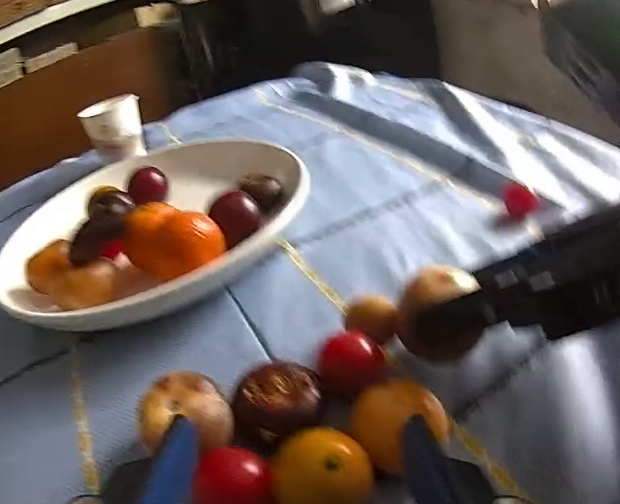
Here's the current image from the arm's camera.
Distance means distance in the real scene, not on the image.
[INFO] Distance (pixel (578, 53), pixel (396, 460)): 0.17 m.
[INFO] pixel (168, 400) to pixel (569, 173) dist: 0.38 m.
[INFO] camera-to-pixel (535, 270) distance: 0.13 m.
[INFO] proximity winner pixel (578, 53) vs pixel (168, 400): Pixel (578, 53).
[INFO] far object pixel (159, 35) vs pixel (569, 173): Pixel (159, 35).
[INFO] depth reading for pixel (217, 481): 0.14 m.
